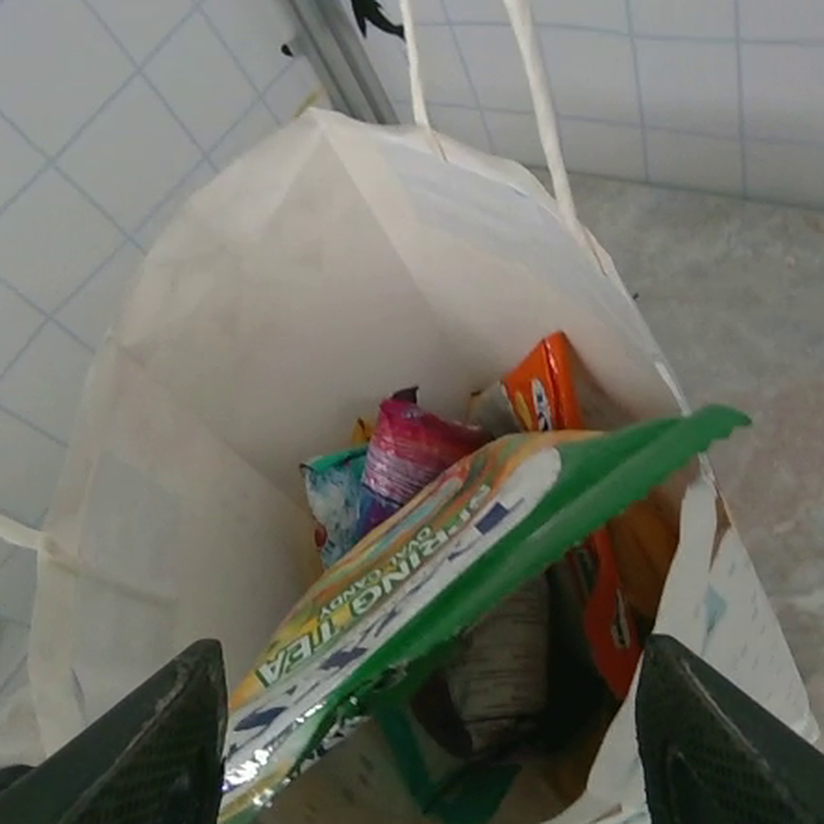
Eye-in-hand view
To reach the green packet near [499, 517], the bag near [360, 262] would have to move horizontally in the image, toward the right.
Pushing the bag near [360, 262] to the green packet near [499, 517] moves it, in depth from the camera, closer
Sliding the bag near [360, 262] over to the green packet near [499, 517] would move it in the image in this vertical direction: down.
